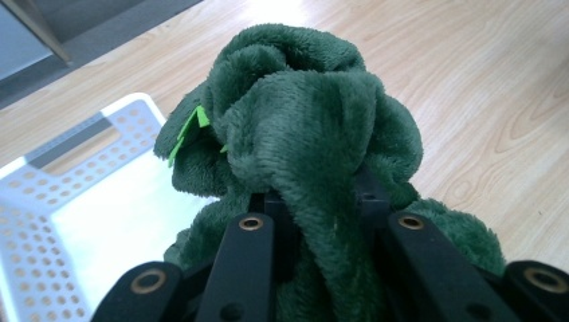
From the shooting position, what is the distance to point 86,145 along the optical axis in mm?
363

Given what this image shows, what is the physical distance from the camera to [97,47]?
1.295 m

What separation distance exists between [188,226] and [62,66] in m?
1.323

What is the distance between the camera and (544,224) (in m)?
0.288

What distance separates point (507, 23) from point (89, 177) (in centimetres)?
58.3

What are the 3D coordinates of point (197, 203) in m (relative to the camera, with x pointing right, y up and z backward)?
(-0.095, -0.046, -0.318)

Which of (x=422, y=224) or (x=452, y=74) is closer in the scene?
(x=422, y=224)

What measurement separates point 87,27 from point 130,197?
1445mm

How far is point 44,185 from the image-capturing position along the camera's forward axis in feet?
0.972

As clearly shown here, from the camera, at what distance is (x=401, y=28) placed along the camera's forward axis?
0.417m

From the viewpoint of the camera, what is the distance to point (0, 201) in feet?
0.887

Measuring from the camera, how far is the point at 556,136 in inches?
12.95

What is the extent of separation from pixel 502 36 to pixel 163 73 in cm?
47.4

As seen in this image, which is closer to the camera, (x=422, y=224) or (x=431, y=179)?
(x=422, y=224)

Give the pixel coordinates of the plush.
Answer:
(302, 121)

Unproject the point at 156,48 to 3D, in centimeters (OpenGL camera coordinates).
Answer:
(-19.1, 16.7, -43.0)

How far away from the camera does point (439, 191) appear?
0.309 meters

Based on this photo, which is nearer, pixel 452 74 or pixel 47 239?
pixel 47 239
